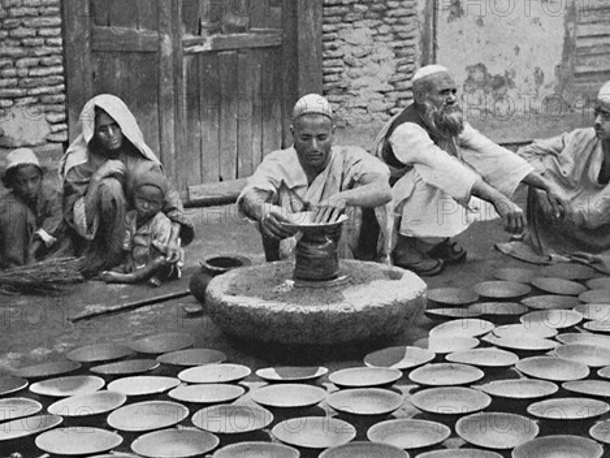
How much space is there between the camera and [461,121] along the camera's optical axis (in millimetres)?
9259

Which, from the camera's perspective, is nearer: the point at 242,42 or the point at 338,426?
the point at 338,426

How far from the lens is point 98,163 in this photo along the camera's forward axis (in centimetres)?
952

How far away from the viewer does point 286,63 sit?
11.5 meters

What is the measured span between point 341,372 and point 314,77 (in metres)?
4.89

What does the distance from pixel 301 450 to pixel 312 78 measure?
5.78 m

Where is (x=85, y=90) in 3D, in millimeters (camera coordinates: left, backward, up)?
(1735, -10751, 1094)

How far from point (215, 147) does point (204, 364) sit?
170 inches

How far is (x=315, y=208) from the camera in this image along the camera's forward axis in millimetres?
8141

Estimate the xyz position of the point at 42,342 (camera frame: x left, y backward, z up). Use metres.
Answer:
(1.55, -8.01, -0.67)

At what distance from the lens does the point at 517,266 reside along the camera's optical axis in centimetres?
959

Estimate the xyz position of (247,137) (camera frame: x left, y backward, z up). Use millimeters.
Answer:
(484, -11517, 776)

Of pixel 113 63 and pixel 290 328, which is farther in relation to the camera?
pixel 113 63

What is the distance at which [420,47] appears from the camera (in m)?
11.9

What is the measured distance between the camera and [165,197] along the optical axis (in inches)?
373

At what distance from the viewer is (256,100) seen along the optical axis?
1145 cm

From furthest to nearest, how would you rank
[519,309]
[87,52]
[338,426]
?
[87,52], [519,309], [338,426]

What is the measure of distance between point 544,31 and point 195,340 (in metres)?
5.53

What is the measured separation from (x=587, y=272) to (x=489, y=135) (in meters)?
3.19

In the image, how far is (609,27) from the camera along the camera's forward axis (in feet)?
40.5

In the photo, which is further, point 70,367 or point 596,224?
point 596,224

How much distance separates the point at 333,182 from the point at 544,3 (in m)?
4.33

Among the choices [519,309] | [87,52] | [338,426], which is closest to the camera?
[338,426]
